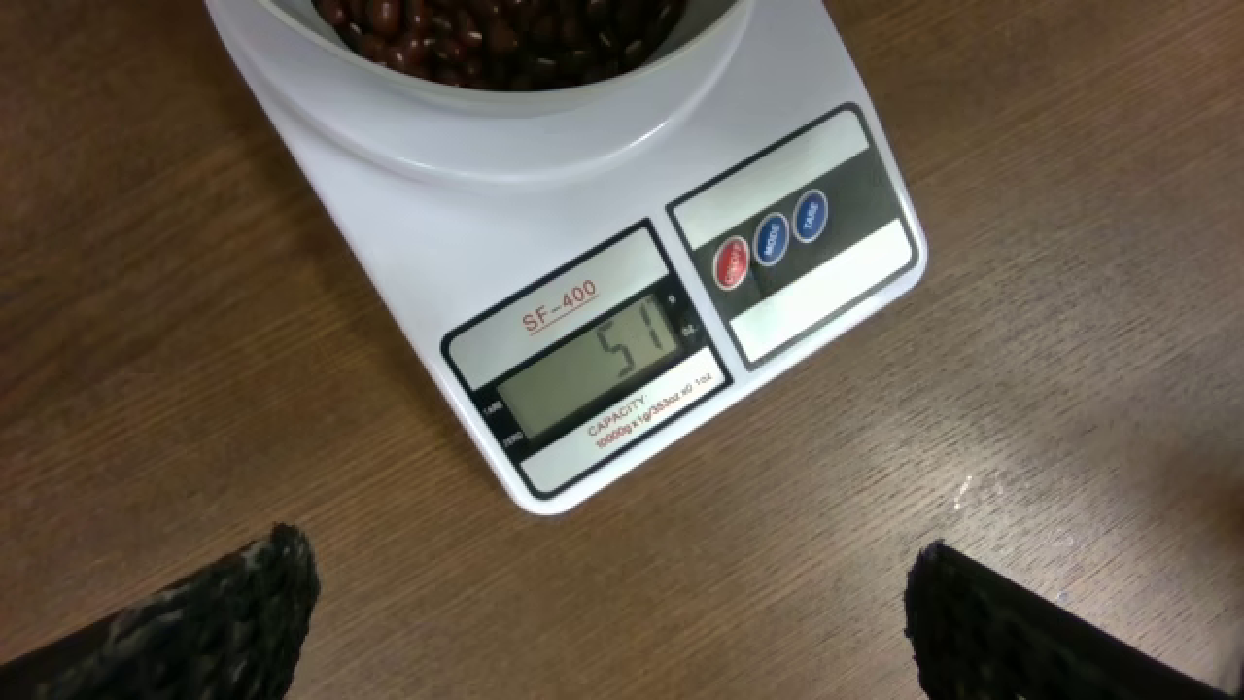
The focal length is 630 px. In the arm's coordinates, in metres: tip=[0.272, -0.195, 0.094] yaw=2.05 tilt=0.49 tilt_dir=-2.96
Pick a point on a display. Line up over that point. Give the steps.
Display: at (628, 343)
Where the gripper would land: (572, 471)
Error right in the image ≈ 0.016 m
Error up in the image ≈ 0.037 m
Image right, in the arm's axes = (cos(yaw), sin(yaw)) = (cos(2.05), sin(2.05)) = (-0.461, 0.887)
Image up, in the arm's axes = (-sin(yaw), cos(yaw)) = (-0.887, -0.461)
Move = error right × image right + error up × image up = 0.016 × (-0.461, 0.887) + 0.037 × (-0.887, -0.461) = (-0.040, -0.003) m
Goal = tip + move = (0.272, -0.195) + (-0.040, -0.003) = (0.232, -0.198) m
Distance to move = √((-0.040)² + (-0.003)²) = 0.040 m
Lined up to begin with (within 0.02 m)? 0.040 ≥ 0.02, so no
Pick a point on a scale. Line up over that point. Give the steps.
Scale: at (624, 249)
Where the gripper would land: (572, 471)
Error right in the image ≈ 0.014 m
Error up in the image ≈ 0.063 m
Image right, in the arm's axes = (cos(yaw), sin(yaw)) = (cos(2.05), sin(2.05)) = (-0.461, 0.887)
Image up, in the arm's axes = (-sin(yaw), cos(yaw)) = (-0.887, -0.461)
Move = error right × image right + error up × image up = 0.014 × (-0.461, 0.887) + 0.063 × (-0.887, -0.461) = (-0.062, -0.017) m
Goal = tip + move = (0.272, -0.195) + (-0.062, -0.017) = (0.210, -0.212) m
Distance to move = √((-0.062)² + (-0.017)²) = 0.064 m
Lined up to begin with (within 0.02 m)? 0.064 ≥ 0.02, so no
